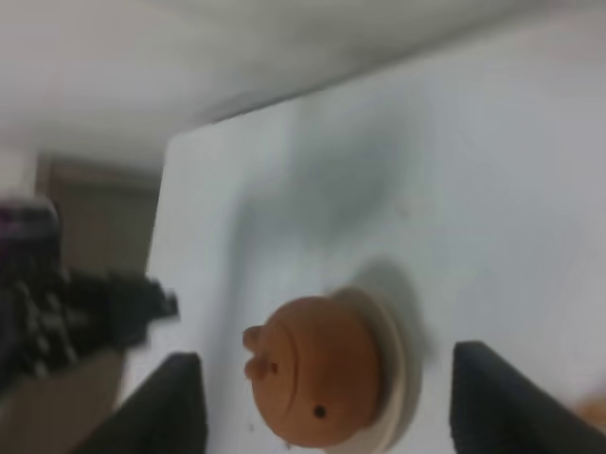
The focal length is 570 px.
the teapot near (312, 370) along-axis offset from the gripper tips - 179 millimeters.
